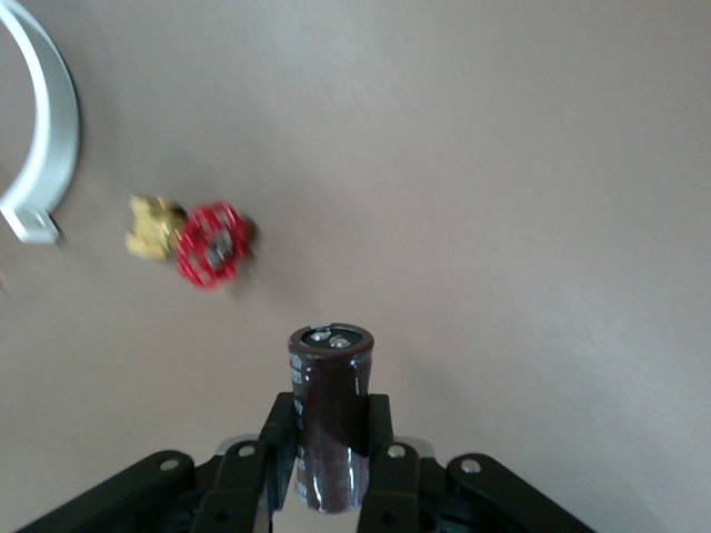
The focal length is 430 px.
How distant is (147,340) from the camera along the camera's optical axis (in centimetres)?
30.1

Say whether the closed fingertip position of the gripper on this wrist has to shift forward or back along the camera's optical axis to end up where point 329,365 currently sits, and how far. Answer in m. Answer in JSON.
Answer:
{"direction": "back", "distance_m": 0.024}

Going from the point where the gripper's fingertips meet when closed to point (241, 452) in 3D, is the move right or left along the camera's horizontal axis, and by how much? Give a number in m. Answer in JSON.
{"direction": "left", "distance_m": 0.022}

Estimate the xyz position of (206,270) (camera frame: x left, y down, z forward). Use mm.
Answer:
(87, -1, 246)

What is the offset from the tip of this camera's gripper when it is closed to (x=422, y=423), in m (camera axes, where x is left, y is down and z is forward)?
(-0.053, 0.039, 0.121)

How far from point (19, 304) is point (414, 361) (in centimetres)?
28.6

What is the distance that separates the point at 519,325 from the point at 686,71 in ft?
0.544

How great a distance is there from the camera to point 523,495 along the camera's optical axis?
9.8cm

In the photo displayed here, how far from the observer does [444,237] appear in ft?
0.863

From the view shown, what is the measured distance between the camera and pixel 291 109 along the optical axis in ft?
0.859

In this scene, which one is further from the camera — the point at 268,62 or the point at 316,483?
the point at 268,62

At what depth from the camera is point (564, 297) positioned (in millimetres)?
260

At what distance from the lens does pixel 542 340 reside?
0.266 meters

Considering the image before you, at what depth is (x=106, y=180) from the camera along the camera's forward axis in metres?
0.285

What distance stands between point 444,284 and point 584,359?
0.098m

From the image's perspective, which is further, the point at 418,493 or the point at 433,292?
the point at 433,292

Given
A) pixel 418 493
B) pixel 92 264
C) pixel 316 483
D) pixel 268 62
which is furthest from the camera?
pixel 92 264

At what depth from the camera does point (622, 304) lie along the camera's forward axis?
0.841 ft

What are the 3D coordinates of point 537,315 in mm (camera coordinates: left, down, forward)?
(-109, 27, 264)

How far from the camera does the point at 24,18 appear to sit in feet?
0.879

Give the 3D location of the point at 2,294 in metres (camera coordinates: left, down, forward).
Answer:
(0.258, 0.017, 0.310)

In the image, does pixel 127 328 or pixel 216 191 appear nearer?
pixel 216 191

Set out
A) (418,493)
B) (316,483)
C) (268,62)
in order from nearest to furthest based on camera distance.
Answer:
(418,493) < (316,483) < (268,62)

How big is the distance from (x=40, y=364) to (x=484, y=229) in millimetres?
330

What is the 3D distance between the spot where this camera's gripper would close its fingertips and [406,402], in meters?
0.129

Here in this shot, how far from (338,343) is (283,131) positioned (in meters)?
0.164

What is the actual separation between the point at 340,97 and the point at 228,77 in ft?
0.234
